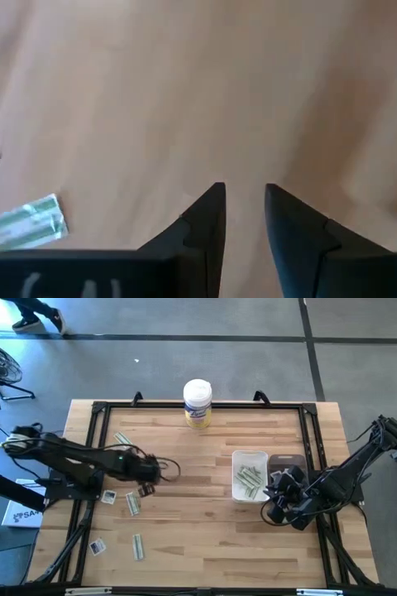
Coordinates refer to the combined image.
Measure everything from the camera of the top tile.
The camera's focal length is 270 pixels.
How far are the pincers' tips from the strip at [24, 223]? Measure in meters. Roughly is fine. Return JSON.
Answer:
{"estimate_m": 0.21}
